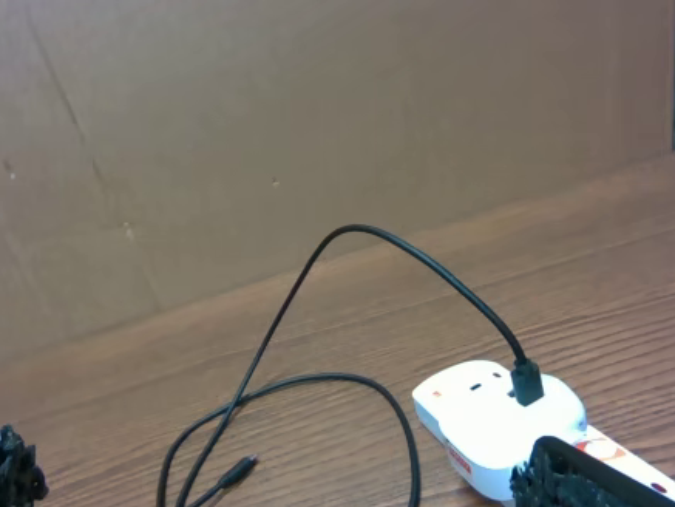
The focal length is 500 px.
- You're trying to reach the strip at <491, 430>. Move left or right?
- The answer is right.
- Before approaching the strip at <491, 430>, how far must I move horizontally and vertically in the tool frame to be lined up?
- It's 10.6 centimeters to the right and 10.9 centimeters down.
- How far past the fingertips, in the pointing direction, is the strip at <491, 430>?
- 13.1 centimeters in the pointing direction.
